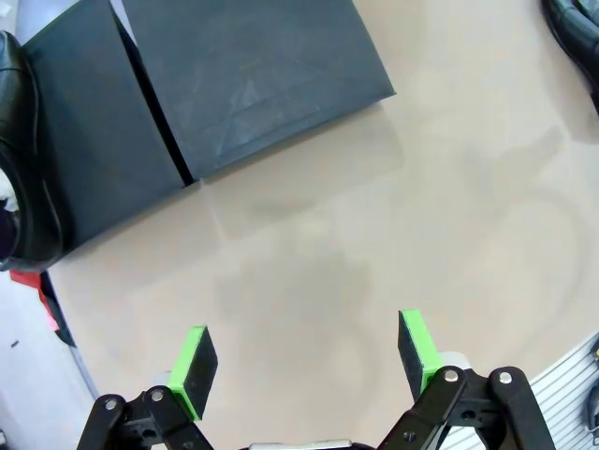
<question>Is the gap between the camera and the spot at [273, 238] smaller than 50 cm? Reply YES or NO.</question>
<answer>YES</answer>
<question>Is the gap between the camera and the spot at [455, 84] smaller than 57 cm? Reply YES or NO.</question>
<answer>YES</answer>
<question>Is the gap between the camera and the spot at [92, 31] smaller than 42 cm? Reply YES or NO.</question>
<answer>YES</answer>
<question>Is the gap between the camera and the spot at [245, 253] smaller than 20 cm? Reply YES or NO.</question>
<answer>NO</answer>
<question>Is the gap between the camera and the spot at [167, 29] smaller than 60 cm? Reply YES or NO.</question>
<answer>YES</answer>
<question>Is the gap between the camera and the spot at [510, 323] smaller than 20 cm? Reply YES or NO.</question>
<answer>NO</answer>
